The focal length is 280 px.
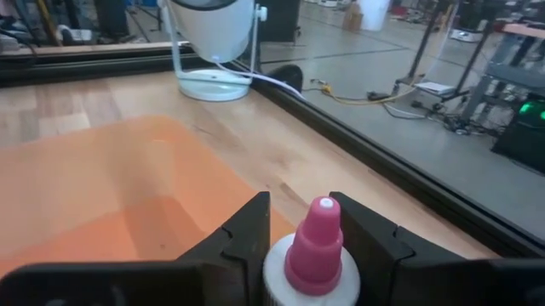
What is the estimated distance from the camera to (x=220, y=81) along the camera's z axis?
40.8cm

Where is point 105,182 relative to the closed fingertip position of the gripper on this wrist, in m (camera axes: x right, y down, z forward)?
(-0.125, 0.001, 0.078)

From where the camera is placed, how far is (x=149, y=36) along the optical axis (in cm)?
312.0

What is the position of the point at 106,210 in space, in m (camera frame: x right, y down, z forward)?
(-0.123, 0.042, 0.203)

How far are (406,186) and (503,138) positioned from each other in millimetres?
2378

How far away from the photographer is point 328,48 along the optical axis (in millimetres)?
3937

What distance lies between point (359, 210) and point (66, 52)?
521mm

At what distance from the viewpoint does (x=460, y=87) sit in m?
2.651

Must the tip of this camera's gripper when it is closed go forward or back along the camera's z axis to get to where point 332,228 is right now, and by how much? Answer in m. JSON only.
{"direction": "back", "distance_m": 0.046}

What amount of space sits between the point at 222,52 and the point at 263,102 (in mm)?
90

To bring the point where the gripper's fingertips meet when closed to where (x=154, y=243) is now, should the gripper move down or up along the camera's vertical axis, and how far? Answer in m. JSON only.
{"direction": "down", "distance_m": 0.043}

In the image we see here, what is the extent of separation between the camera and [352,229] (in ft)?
0.267

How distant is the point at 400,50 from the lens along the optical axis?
4.017m

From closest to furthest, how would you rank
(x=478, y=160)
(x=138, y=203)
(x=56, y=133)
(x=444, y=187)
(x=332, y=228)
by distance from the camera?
1. (x=332, y=228)
2. (x=138, y=203)
3. (x=444, y=187)
4. (x=56, y=133)
5. (x=478, y=160)

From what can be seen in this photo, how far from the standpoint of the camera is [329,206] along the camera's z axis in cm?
6.5

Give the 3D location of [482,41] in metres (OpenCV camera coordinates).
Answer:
(1.852, -1.000, 2.424)

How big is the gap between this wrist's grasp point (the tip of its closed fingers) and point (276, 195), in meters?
0.134

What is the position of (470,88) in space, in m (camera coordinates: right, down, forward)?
(1.868, -0.619, 2.594)

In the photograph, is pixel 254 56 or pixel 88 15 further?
pixel 88 15

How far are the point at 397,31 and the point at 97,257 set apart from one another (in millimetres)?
5228

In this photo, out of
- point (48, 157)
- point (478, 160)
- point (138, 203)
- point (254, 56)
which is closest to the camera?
point (48, 157)

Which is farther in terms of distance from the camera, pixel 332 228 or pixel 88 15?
pixel 88 15

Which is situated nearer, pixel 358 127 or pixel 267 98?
pixel 267 98

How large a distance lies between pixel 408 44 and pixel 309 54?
145.9 cm

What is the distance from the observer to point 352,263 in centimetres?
7.6

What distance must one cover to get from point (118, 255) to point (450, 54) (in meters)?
3.781

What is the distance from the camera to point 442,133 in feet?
7.415
